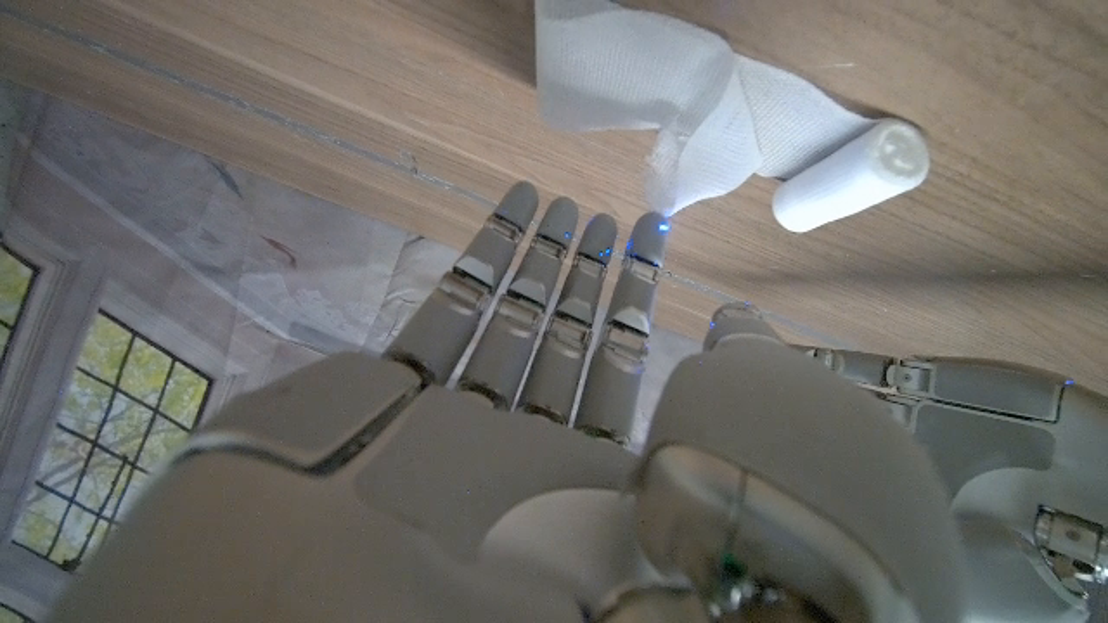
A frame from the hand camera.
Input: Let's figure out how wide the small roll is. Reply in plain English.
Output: Just about 23 mm.
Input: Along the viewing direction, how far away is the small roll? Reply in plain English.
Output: Close to 147 mm.
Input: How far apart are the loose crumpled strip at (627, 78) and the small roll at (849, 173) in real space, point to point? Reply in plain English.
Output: Just about 92 mm.
